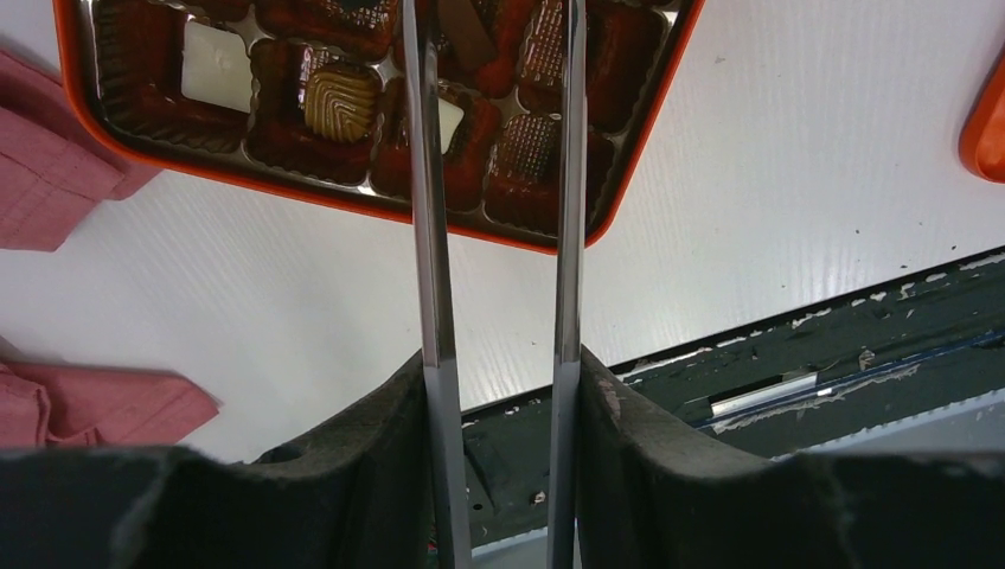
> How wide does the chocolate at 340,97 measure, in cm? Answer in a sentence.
I'd estimate 2.5 cm.
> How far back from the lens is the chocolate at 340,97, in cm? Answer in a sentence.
The camera is 18.8 cm from the chocolate at 340,97.
